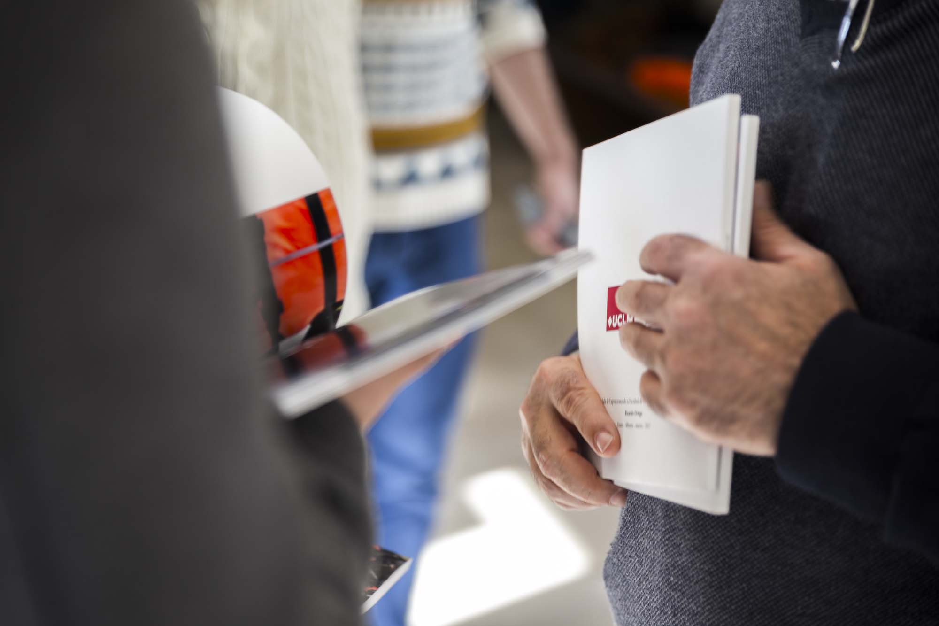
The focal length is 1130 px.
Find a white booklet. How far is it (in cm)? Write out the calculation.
Location: (617, 230)
Edge pixels: (642, 492), (673, 115)
Size in the image = √((673 - 642)² + (492 - 115)²) = 378 px
Real size ≈ 20.5 cm
Distance = focal length · real size / size in the image = 1130 · 20.5 / 378 = 61.3 cm
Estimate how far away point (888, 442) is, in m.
0.520
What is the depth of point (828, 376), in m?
0.530
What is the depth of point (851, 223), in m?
0.575
